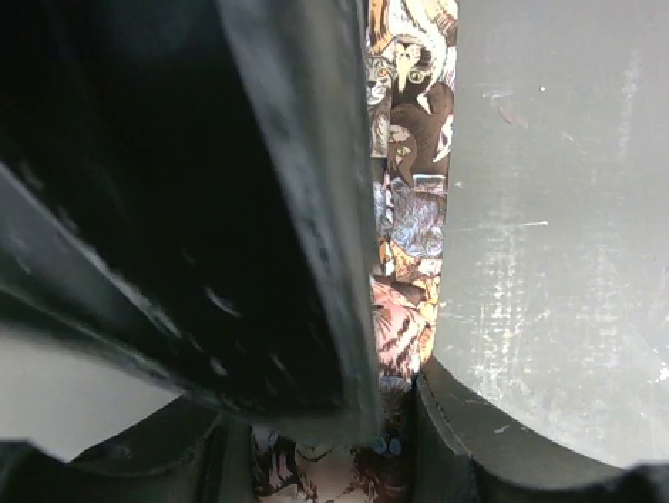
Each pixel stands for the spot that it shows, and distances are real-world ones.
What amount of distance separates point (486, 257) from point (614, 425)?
0.190ft

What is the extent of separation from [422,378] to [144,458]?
0.058 metres

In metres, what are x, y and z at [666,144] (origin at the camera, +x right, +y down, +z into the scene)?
(0.086, -0.027, 0.144)

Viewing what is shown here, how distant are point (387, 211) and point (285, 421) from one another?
0.075m

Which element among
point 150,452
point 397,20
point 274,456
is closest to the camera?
point 150,452

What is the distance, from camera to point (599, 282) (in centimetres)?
14.7

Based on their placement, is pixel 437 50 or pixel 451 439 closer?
pixel 451 439

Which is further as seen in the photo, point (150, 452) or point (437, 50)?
point (437, 50)

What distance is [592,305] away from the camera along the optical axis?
0.483ft

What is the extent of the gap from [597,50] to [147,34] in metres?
0.135

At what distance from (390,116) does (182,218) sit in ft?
0.316

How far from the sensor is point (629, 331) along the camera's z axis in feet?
0.482

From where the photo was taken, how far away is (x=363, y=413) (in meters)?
0.075

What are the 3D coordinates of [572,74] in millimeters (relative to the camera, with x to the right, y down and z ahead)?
(61, -45, 145)

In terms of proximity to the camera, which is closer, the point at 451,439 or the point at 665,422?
the point at 451,439

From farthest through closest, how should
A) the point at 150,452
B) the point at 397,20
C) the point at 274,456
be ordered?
1. the point at 397,20
2. the point at 274,456
3. the point at 150,452

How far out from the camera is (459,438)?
0.260 ft

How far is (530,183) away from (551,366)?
0.049 metres

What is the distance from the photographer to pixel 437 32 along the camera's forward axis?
0.451ft

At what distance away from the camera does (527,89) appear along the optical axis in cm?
14.5

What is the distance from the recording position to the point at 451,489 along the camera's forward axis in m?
0.071

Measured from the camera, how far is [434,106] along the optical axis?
0.457 ft

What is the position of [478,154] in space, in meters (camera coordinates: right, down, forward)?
(0.038, -0.025, 0.147)
